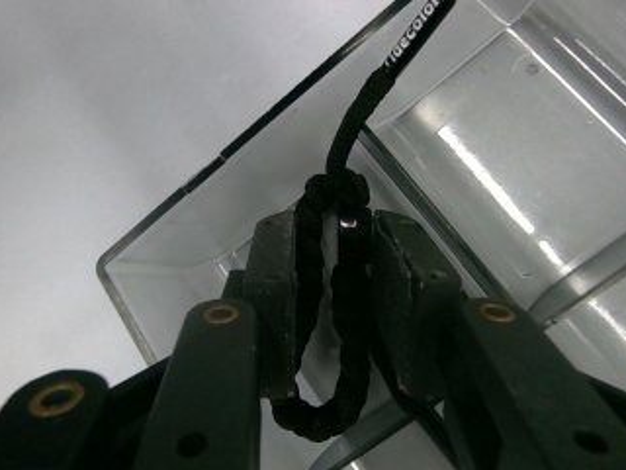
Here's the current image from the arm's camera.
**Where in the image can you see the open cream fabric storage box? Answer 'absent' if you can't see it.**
absent

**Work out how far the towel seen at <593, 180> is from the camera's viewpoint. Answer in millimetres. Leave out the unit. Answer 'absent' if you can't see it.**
absent

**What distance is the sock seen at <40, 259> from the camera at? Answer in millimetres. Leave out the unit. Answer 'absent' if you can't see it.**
absent

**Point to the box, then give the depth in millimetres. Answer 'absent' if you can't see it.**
<180, 269>, 130mm

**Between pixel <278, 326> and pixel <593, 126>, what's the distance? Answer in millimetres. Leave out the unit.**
88

